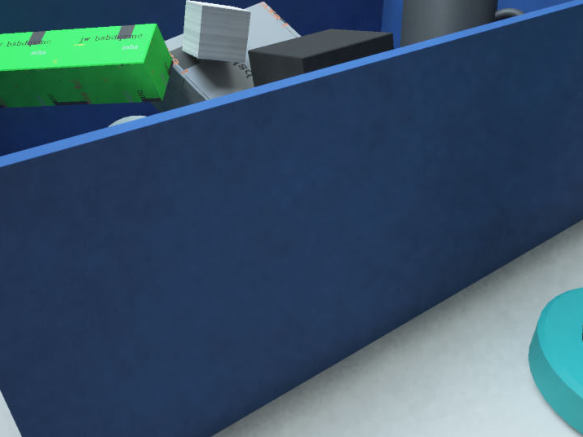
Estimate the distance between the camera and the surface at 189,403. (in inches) 13 inches.
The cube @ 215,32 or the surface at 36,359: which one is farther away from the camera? The cube @ 215,32.
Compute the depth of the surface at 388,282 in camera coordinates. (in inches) 16 inches.
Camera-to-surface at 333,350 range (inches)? 16 inches.
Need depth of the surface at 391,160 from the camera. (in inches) 13 inches.
